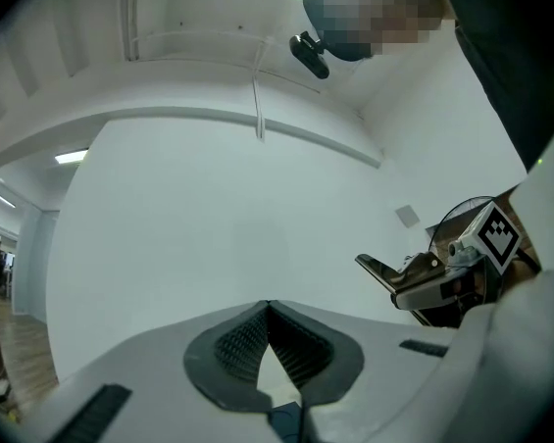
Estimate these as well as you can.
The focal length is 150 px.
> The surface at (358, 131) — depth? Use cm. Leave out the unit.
137.3
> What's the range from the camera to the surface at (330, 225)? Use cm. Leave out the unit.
78.0
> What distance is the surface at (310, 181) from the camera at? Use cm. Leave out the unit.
84.5
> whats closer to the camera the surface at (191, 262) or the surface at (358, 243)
surface at (191, 262)
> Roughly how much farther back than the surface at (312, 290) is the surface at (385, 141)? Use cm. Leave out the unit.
76.6
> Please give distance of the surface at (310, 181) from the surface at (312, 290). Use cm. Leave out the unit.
58.6
